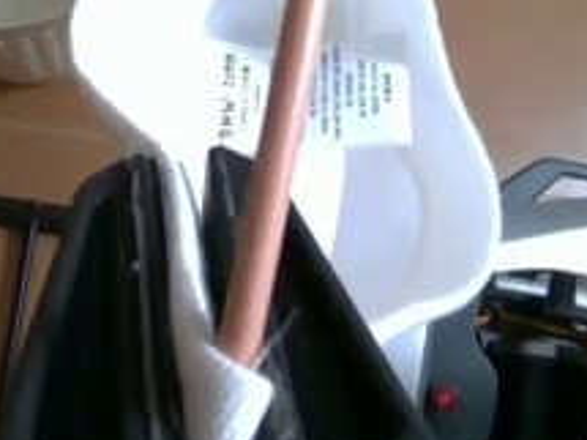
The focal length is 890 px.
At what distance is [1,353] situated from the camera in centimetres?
118.1

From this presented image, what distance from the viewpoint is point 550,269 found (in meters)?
1.11

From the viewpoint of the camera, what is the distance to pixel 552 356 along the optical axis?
113.3cm

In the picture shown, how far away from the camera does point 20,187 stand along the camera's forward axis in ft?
4.00

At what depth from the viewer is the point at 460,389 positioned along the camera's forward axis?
1.07 metres

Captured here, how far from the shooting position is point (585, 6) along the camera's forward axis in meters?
1.36
